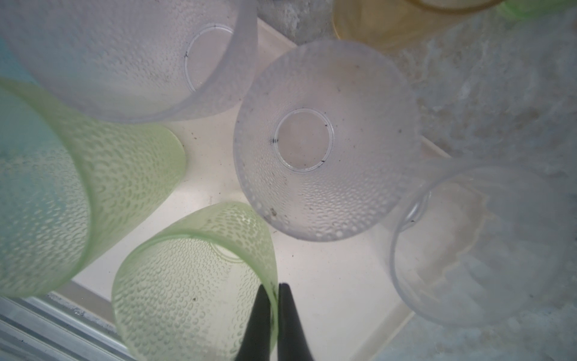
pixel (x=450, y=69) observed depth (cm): 15
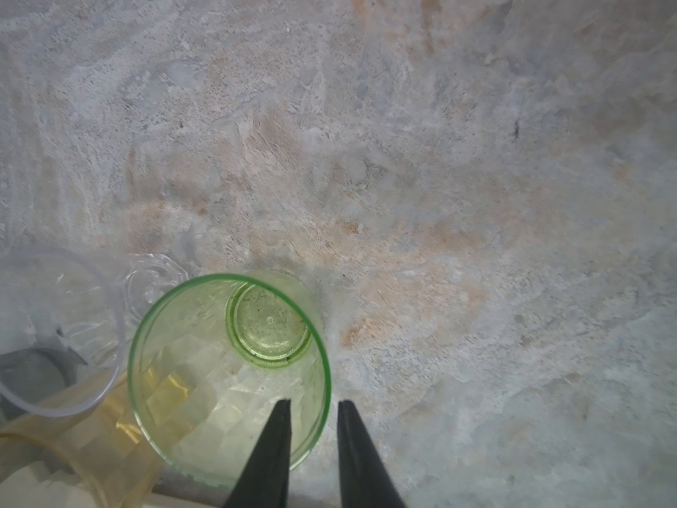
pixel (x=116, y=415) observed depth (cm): 13
